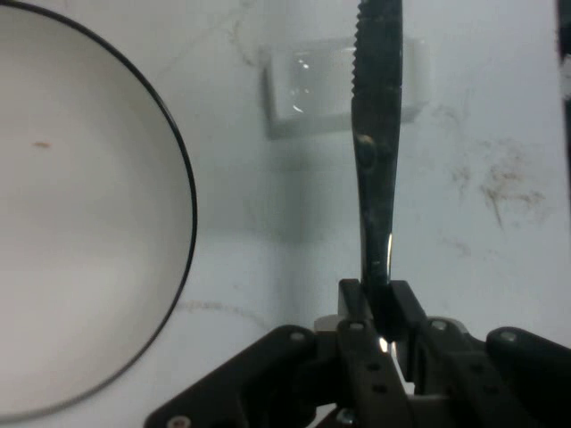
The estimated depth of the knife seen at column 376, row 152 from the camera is 0.16 m.
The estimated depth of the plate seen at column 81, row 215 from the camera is 0.24 m.
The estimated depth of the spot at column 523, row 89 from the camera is 0.25 m.
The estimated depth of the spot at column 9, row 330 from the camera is 0.24 m.
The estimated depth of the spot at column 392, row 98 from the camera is 0.15 m.
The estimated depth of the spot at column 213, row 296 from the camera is 0.25 m.
